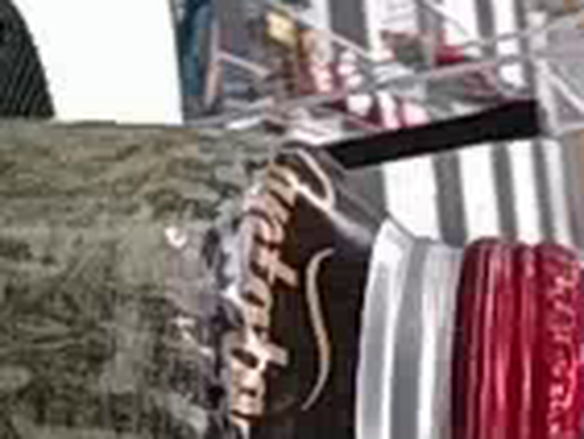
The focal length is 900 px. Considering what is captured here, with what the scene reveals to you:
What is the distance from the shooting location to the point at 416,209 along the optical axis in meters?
3.60

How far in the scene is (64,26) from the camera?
67.7 cm

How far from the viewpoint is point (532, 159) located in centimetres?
552.7

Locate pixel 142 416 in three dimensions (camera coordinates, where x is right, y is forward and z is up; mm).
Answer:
(-18, 112, -25)

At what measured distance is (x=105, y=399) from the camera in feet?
0.37

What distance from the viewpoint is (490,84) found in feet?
5.80

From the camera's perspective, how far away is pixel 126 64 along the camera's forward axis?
733 mm

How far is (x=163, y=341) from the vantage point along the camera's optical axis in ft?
0.37

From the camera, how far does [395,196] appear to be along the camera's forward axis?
344.2 centimetres

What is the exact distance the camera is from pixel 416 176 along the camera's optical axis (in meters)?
3.66
